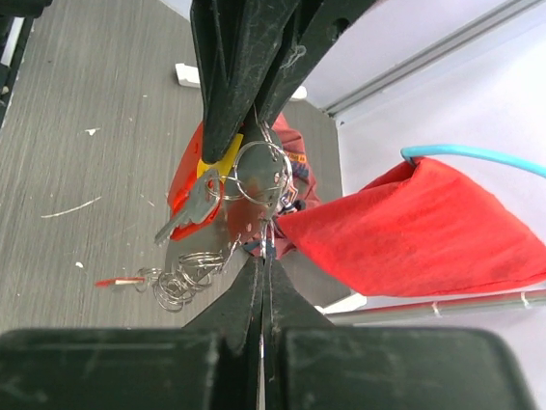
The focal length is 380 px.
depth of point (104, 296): 471 mm
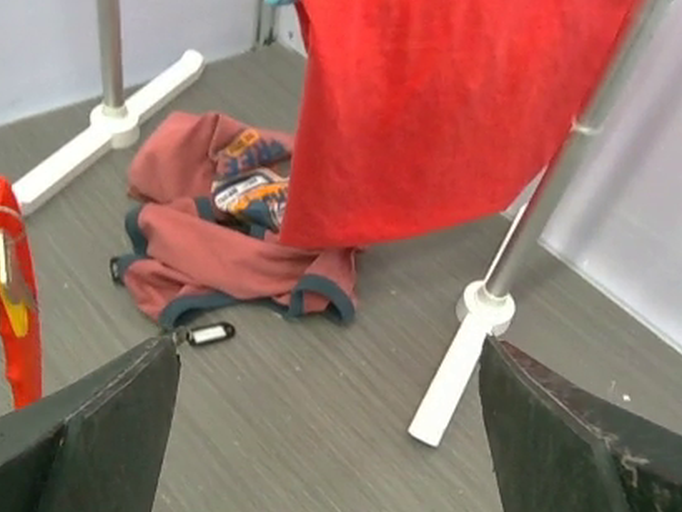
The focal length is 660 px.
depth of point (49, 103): 876 mm
